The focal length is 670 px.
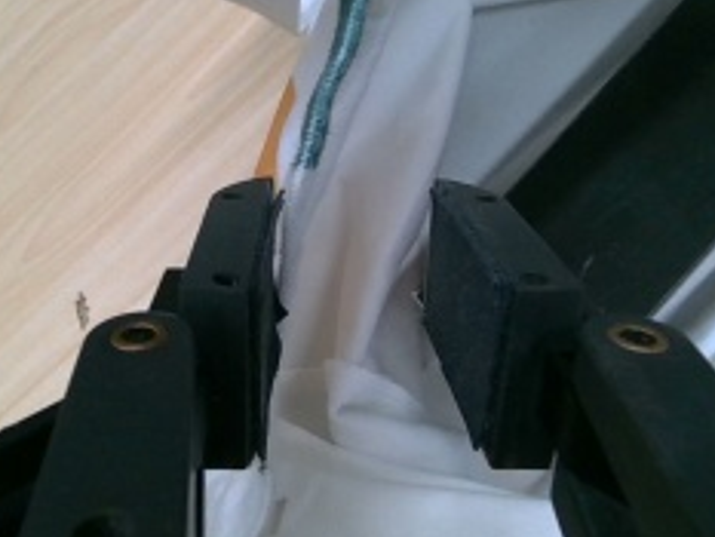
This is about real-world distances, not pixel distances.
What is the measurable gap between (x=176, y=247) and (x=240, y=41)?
0.314ft

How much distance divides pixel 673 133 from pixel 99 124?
229 millimetres

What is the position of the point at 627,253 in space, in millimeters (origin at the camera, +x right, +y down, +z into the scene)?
(68, -4, 175)

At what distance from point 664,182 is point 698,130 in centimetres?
1.7

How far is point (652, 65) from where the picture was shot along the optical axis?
184mm

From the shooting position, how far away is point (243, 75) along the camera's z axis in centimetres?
28.0

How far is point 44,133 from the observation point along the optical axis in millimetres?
294

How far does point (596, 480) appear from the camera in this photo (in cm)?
7.8

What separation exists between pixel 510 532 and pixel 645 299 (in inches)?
2.72

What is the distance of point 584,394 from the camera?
2.99 inches

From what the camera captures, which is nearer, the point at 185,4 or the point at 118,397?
the point at 118,397

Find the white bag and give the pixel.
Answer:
(382, 65)

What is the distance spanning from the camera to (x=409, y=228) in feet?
0.680

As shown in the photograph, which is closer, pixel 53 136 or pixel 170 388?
pixel 170 388

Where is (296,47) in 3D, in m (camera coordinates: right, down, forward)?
(-0.026, -0.094, 0.278)

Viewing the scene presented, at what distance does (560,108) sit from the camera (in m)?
0.245

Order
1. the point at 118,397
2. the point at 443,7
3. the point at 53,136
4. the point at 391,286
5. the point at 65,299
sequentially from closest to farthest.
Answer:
1. the point at 118,397
2. the point at 391,286
3. the point at 443,7
4. the point at 65,299
5. the point at 53,136

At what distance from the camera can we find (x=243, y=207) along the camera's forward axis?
10.2 centimetres
